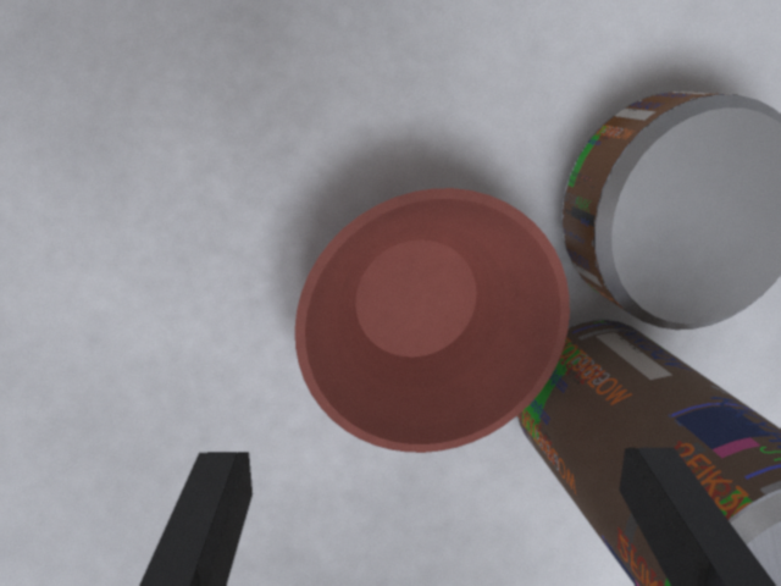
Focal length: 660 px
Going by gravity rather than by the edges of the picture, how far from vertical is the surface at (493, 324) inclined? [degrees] 36
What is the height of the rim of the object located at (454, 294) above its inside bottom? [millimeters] 30
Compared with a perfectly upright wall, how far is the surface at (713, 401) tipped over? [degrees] 0
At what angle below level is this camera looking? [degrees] 68
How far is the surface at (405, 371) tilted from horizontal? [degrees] 53
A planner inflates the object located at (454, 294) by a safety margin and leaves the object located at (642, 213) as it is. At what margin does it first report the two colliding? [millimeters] 14
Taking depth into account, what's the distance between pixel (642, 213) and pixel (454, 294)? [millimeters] 74
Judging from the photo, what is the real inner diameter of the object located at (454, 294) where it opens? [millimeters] 90
